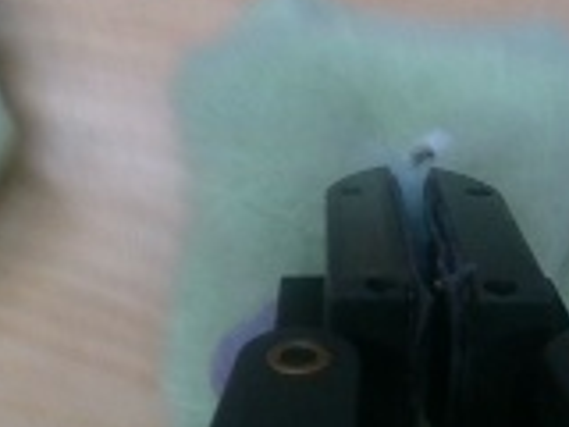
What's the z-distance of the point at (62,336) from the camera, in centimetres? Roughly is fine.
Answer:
Approx. 13 cm
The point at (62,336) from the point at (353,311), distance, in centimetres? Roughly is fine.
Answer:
Approx. 8 cm
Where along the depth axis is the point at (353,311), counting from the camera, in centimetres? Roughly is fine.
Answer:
Approx. 7 cm
